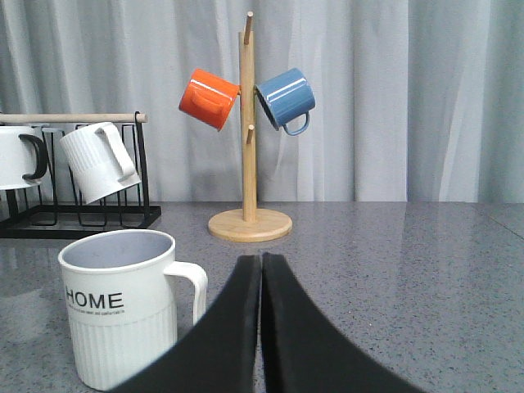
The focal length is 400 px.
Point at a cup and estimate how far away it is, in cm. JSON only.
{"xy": [124, 314], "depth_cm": 27.5}
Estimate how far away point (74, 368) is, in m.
0.32
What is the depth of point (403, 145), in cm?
75.5
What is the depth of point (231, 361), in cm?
6.4
